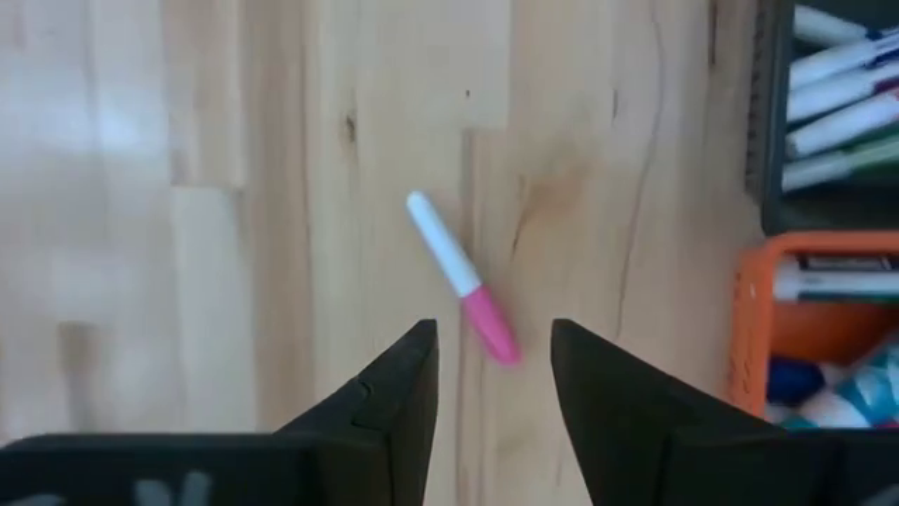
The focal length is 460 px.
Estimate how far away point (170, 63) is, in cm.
22.8
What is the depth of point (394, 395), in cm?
6.9
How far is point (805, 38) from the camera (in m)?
0.15
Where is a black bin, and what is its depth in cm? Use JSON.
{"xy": [850, 204], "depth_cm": 15.6}
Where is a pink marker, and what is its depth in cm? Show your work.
Location: (482, 311)
Opposite edges: (411, 192), (512, 363)
Apparent size = √((512 - 411)² + (363 - 192)²) = 199 px
True size ≈ 8.9 cm
Distance = focal length × true size / apparent size = 460 × 8.9 / 199 = 20.6 cm
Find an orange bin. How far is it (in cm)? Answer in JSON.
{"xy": [809, 331], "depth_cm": 17.3}
